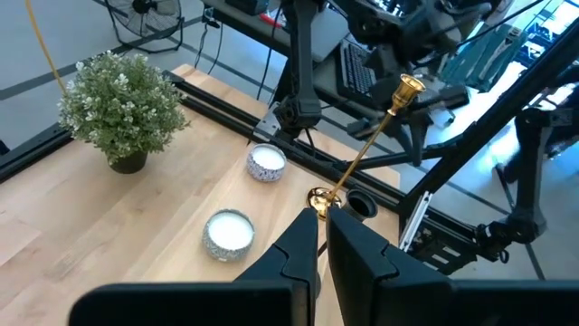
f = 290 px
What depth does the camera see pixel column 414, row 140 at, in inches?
17.5 in
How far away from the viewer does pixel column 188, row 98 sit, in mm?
778 mm
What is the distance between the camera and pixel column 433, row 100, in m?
0.425 m
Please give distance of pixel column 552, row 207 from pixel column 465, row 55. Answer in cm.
187.9 cm
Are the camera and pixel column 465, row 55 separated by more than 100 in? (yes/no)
yes
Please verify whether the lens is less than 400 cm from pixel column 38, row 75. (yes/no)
yes
